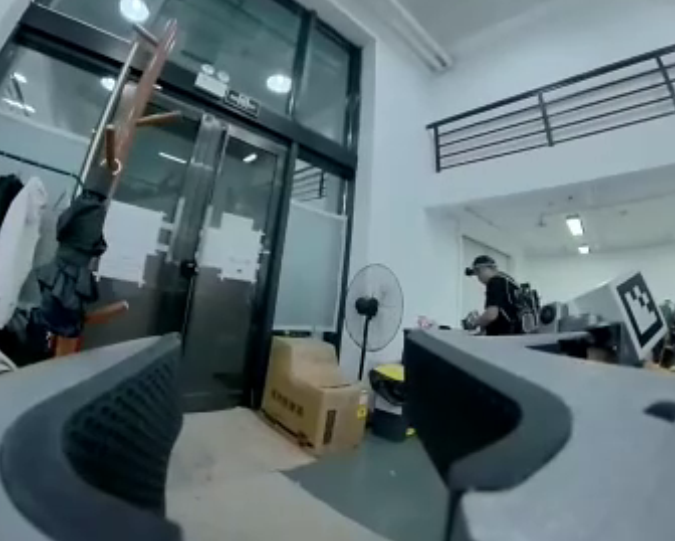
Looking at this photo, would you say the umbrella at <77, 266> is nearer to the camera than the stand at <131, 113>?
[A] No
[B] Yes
B
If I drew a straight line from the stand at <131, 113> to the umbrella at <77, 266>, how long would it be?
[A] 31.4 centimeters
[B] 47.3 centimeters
A
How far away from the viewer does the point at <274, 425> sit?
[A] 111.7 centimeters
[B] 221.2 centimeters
B
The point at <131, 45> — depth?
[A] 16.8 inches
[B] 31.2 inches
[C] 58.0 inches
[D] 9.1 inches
C
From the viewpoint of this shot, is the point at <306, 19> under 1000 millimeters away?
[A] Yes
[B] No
B
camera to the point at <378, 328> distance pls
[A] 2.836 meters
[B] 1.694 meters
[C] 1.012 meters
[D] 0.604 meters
A
